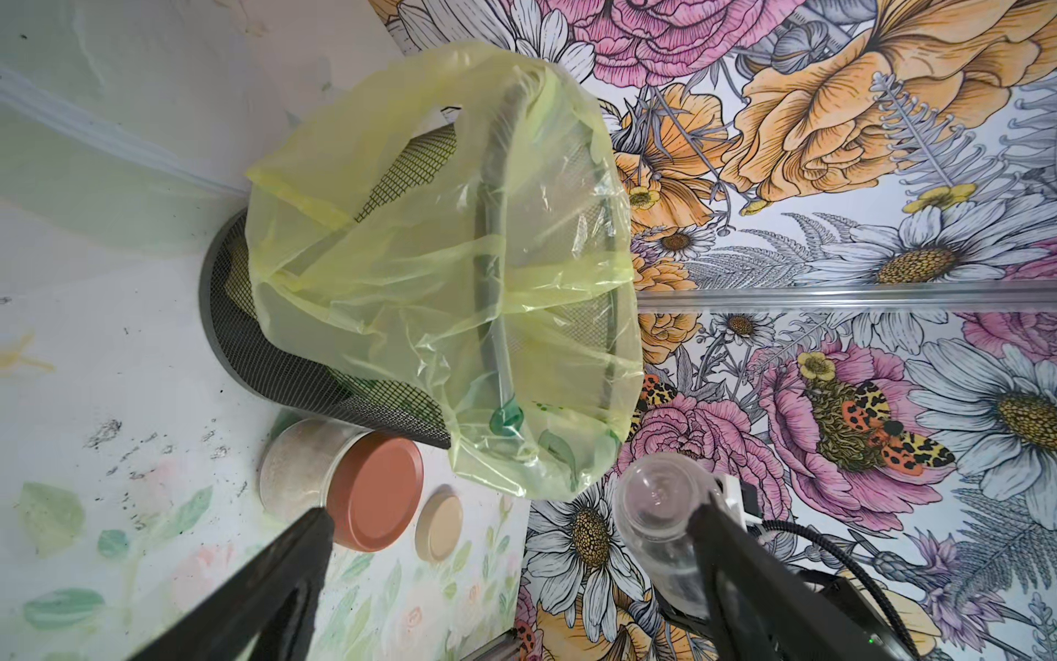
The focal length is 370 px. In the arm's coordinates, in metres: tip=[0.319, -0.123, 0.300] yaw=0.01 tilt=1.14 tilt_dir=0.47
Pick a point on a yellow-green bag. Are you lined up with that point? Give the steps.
Yellow-green bag: at (464, 292)
Where the gripper would land if lowered straight down: (95, 397)
Error right in the picture ≈ 0.034 m
Error up in the picture ≈ 0.058 m
Picture right, in the arm's axes = (cos(yaw), sin(yaw)) = (cos(0.01), sin(0.01)) = (1.000, 0.010)
Picture up, in the arm's axes = (-sin(yaw), cos(yaw)) = (-0.010, 1.000)
Move = error right × picture right + error up × picture up = 0.034 × (1.000, 0.010) + 0.058 × (-0.010, 1.000) = (0.033, 0.058) m
New position = tip + move = (0.319, -0.123) + (0.033, 0.058) = (0.352, -0.065) m
Distance to move = √(0.033² + 0.058²) = 0.067 m
Lined up (within 0.02 m)? 0.067 ≥ 0.02, so no
